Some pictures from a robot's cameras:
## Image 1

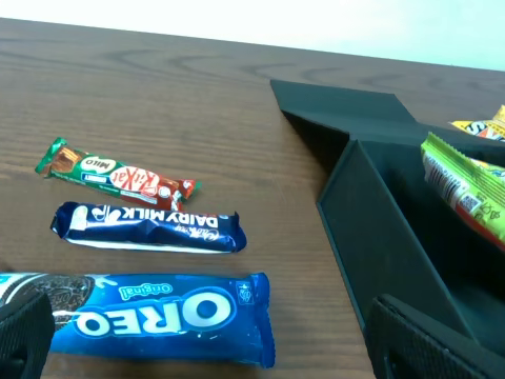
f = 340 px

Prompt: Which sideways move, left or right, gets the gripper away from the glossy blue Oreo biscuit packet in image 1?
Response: right

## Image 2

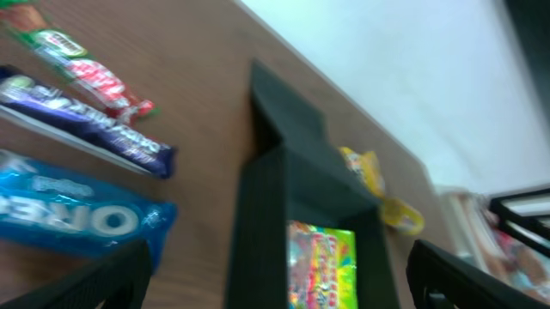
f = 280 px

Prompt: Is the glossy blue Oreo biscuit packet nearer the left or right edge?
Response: left

